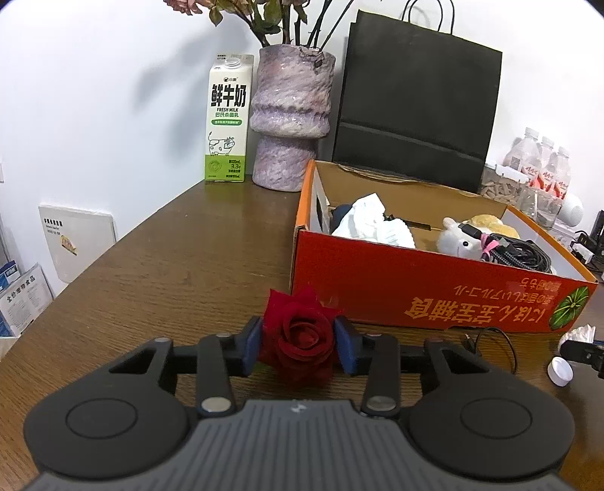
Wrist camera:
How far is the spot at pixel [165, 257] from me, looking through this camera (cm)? About 25.7 centimetres
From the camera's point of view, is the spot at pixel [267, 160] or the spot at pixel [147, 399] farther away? The spot at pixel [267, 160]
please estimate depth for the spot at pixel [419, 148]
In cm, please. About 39.5 centimetres
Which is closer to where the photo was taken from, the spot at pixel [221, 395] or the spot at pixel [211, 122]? The spot at pixel [221, 395]
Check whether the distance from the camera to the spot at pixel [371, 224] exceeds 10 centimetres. Yes
